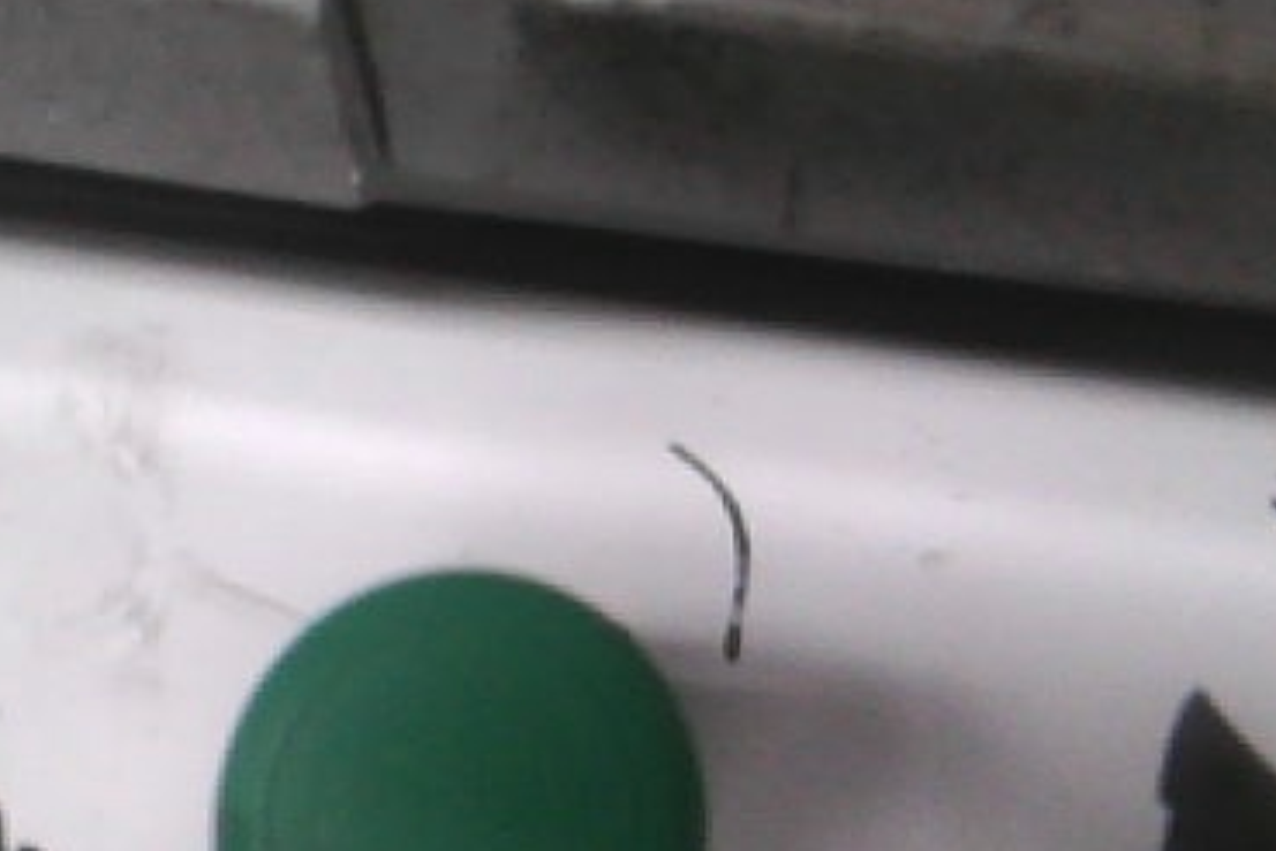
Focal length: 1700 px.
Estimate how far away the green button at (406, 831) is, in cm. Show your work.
True span ≈ 3.8 cm
Edges: (219, 831), (703, 831)
Span in the image = 703 − 219 = 484 px
Distance from the camera = focal length × true span ÷ span in the image = 1700 × 3.8 ÷ 484 = 13.3 cm
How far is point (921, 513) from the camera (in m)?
0.214
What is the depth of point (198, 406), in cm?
21.6
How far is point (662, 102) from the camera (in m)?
0.141
